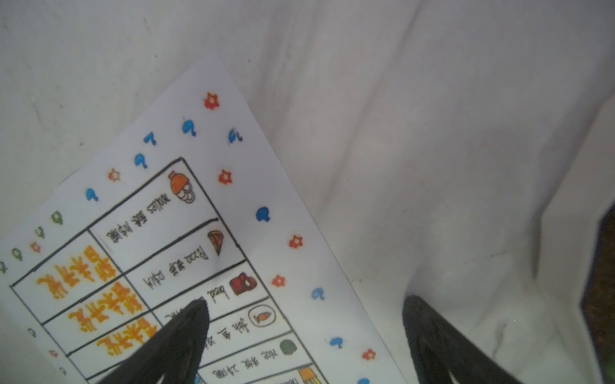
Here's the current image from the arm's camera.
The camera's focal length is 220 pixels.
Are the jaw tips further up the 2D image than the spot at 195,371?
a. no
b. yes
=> b
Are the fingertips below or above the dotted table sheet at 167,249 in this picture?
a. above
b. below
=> b
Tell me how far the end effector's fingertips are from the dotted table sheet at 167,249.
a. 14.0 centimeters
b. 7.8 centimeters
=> b
